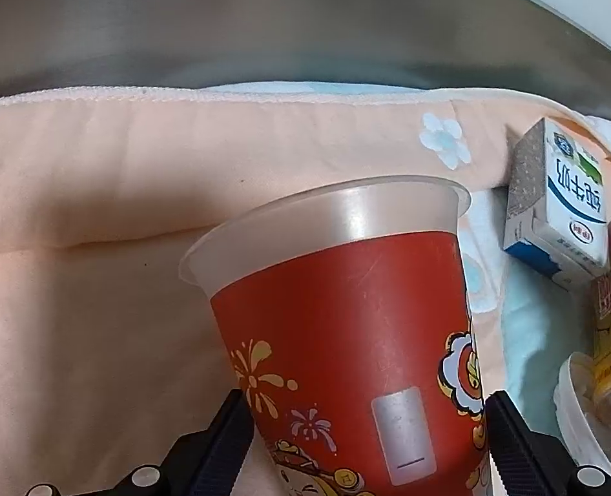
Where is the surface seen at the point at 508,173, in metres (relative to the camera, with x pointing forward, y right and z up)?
(0.259, 0.144, 0.058)

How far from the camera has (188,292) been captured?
15.5cm

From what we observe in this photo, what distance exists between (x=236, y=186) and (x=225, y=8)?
0.299ft

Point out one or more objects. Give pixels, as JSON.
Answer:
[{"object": "peach towel", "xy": [11, 294]}]

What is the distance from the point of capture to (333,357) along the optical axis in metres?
0.084

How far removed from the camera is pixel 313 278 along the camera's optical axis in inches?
3.37

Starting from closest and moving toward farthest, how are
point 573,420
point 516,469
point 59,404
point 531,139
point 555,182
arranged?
point 516,469 → point 59,404 → point 573,420 → point 555,182 → point 531,139

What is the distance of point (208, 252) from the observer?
0.099m

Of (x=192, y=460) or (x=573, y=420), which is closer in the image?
(x=192, y=460)

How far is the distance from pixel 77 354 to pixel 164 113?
4.31 inches

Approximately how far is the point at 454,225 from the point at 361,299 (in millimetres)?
38

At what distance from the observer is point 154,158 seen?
16.2 cm

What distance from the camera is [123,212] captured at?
152mm

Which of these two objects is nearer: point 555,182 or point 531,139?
point 555,182

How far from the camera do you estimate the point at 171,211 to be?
161 millimetres

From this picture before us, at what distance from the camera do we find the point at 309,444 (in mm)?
86

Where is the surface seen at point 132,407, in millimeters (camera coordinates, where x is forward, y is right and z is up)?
(126, -64, -54)

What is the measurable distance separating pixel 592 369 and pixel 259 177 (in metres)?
0.195
